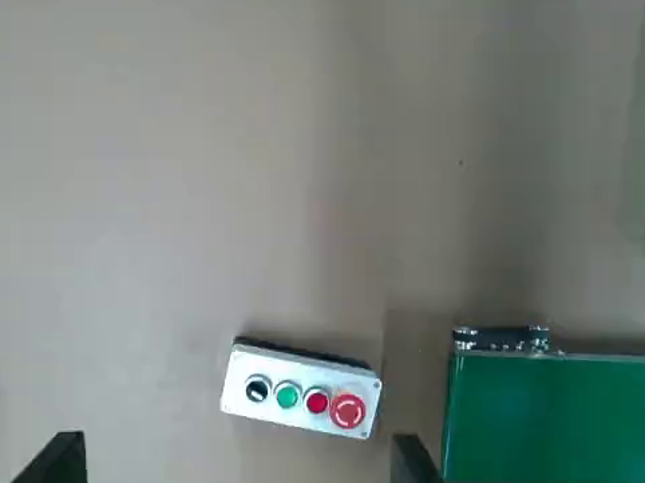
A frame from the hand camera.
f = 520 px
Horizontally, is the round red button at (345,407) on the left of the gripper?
no
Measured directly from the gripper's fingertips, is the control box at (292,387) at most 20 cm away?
no
